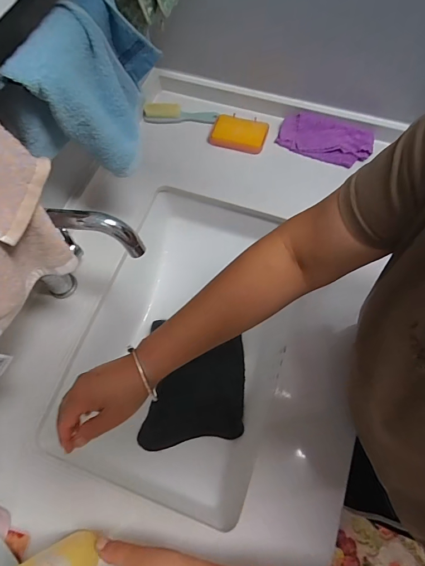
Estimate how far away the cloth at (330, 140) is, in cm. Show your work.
Opposite edges: (280, 125), (372, 152)
Actual span: about 19.7 cm
Span in pixels = sqrt((372 - 280)^2 + (152 - 125)^2) = 96 px
Focal length: about 360 px
Distance = focal length * actual span / span in pixels = 360 * 19.7 / 96 = 73.9 cm
